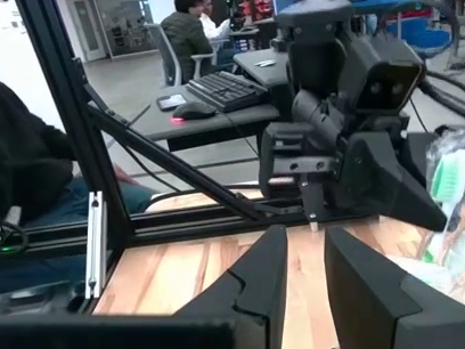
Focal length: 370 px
Compared with the jaws, the toothbrush @ (454, 165) is off to the right.
Measured along the approach axis, the fingertips are short of the toothbrush @ (454, 165) by 0.095 m.
